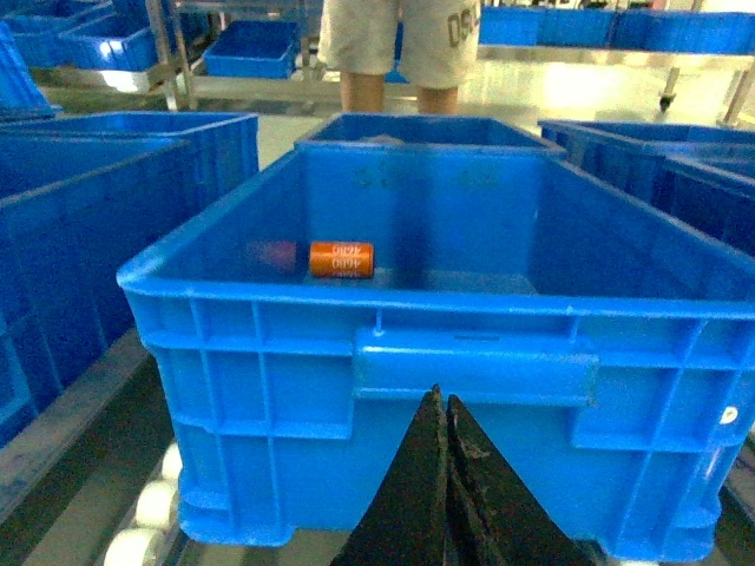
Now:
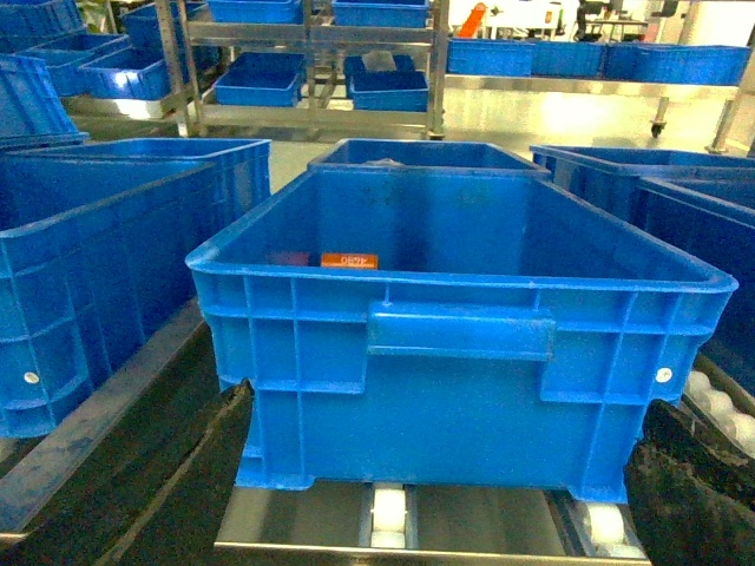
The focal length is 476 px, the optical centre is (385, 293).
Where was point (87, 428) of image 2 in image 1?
[22, 466]
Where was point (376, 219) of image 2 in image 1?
[372, 204]
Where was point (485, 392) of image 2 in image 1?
[503, 436]
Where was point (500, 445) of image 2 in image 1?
hidden
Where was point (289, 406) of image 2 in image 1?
[258, 451]
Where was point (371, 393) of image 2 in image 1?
[360, 437]
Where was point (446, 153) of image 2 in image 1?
[449, 129]
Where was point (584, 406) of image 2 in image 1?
[626, 452]
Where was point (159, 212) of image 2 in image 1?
[122, 199]
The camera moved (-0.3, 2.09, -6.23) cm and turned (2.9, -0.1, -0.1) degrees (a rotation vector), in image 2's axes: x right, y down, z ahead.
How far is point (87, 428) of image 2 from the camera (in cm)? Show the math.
In image 1: (22, 466)
Lens distortion: small
Without the rotation = (22, 466) rotated by (-2.9, 0.1, 0.1) degrees = (16, 493)
Disparity in x = 16 - 87 = -71 px
Pixels from centre = 16 - 385 = -369 px
Depth = (focal length * move right - pixels from centre * move ahead) / disparity = (476 * (-0.3) - (-369) * (-6.23)) / (-71) = (-142.8 - 2298.87) / (-71) = -2441.67 / (-71) = 34.4 cm
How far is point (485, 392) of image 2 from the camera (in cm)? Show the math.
In image 1: (503, 436)
Lens distortion: small
Without the rotation = (503, 436) rotated by (-2.9, 0.1, 0.1) degrees = (506, 463)
Disparity in y = 463 - 392 = 71 px
Pixels from centre = 463 - 293 = 170 px
Depth = (focal length * move down - pixels from centre * move ahead) / disparity = (476 * 2.09 - 170 * (-6.23)) / 71 = (994.84 - (-1059.1)) / 71 = 2053.94 / 71 = 28.9 cm
